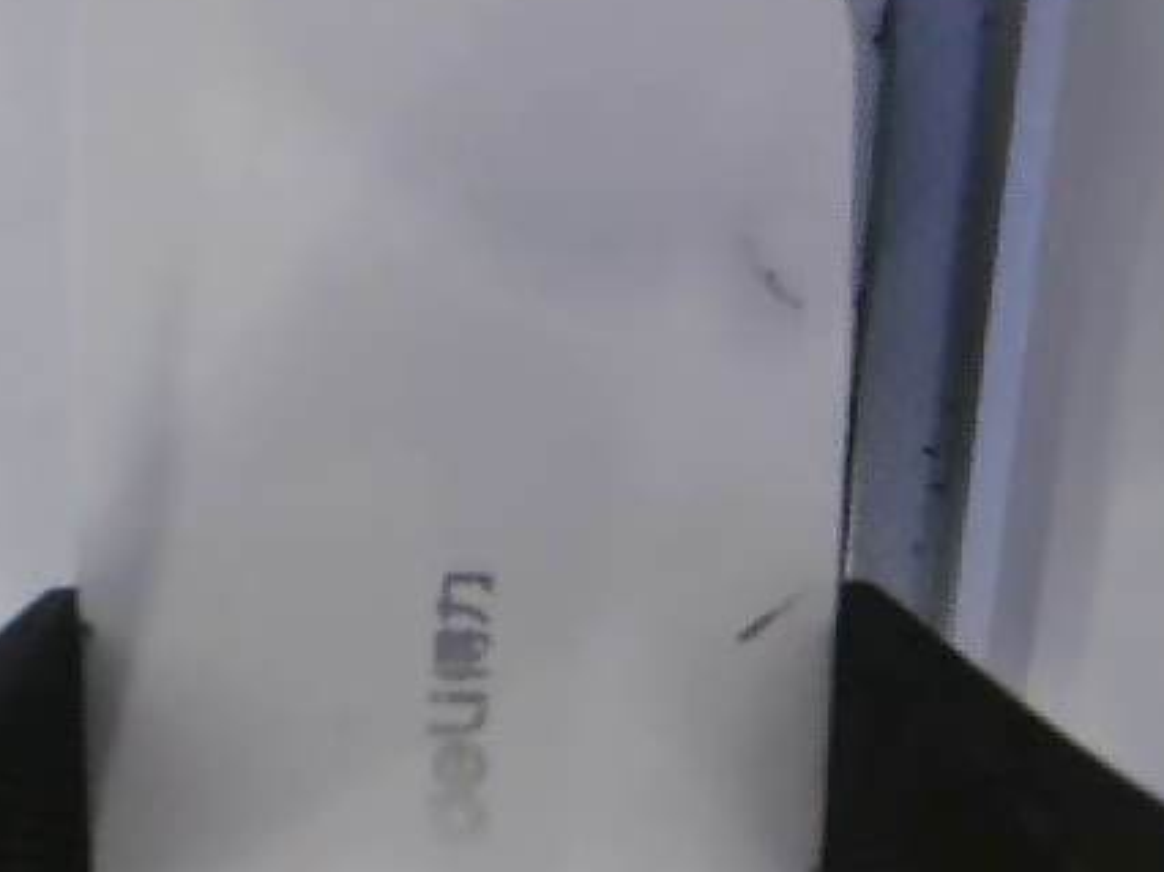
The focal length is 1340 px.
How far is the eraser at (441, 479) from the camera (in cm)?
10.4
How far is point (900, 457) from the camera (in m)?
0.161
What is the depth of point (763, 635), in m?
0.104
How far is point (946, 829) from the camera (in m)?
0.090
